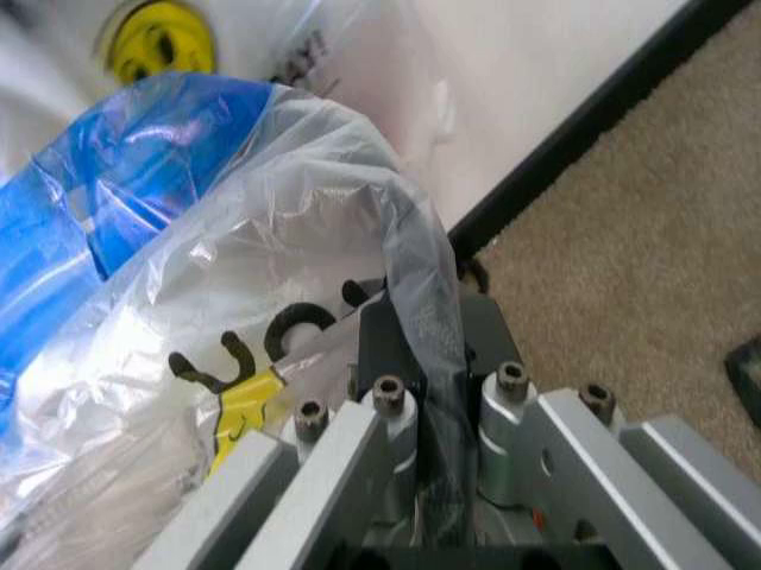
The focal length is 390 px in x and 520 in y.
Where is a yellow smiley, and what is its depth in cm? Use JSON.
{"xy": [162, 36], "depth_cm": 25.6}
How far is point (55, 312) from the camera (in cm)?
16.3
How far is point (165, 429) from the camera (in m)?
0.155
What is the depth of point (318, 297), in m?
0.143
